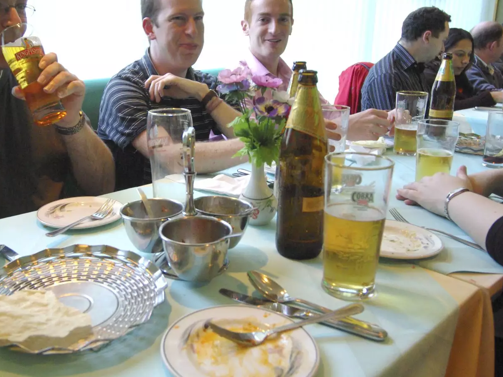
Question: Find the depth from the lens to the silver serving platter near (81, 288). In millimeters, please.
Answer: 690mm.

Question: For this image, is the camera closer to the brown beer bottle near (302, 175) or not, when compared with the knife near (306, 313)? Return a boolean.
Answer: False

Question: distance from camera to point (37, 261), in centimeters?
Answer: 74.2cm.

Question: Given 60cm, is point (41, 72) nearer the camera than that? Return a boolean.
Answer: False

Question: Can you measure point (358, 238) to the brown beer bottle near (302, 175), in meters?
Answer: 0.136m.

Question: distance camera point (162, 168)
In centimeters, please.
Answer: 93.2cm.

